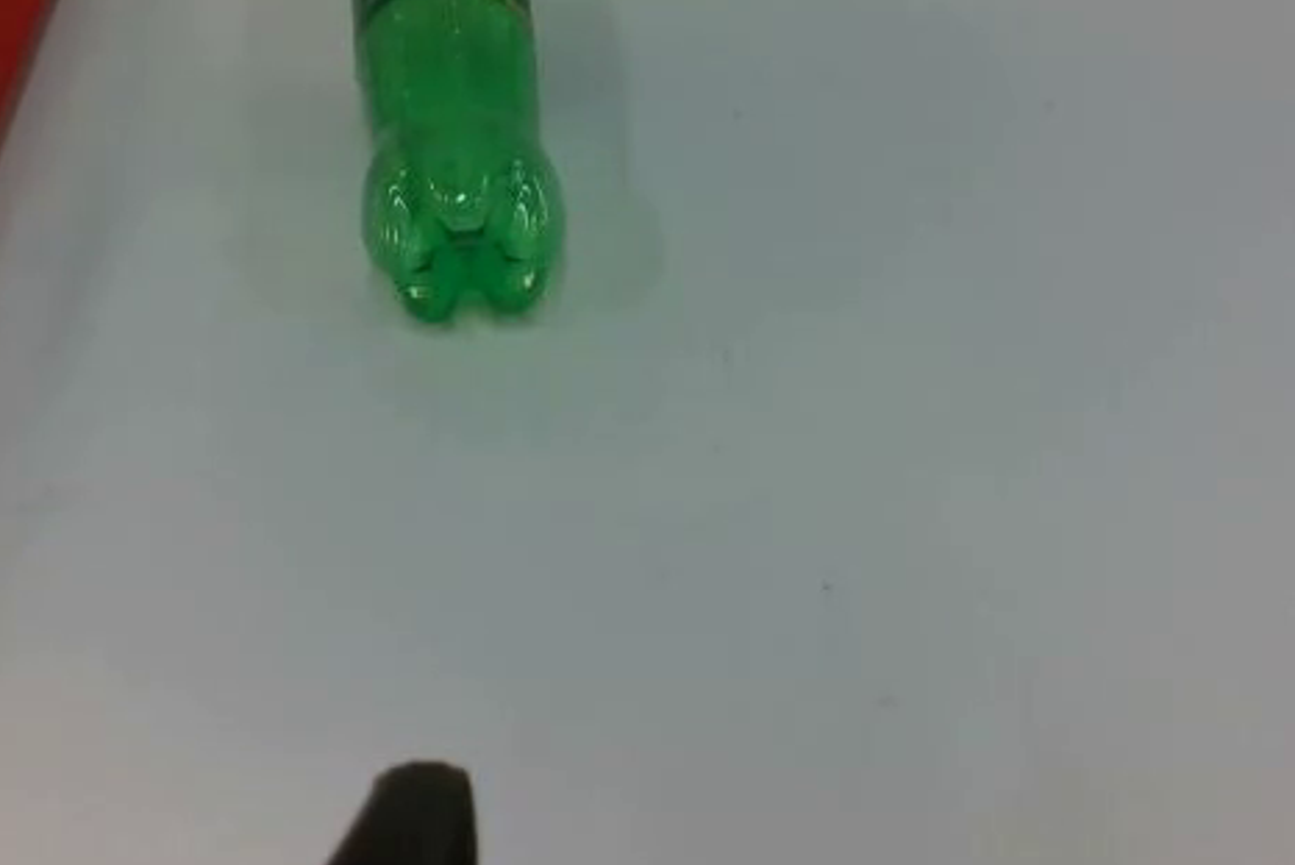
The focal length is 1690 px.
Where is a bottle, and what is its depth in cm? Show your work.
Location: (459, 184)
Opposite edges: (359, 61), (534, 53)
Size in pixels = √((534 - 359)² + (61 - 53)²) = 175 px
Physical size ≈ 5.6 cm
Distance = focal length × physical size / size in pixels = 1690 × 5.6 / 175 = 54.1 cm
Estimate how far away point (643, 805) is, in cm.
41.9
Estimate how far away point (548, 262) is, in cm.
51.7
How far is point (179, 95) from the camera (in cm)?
60.1
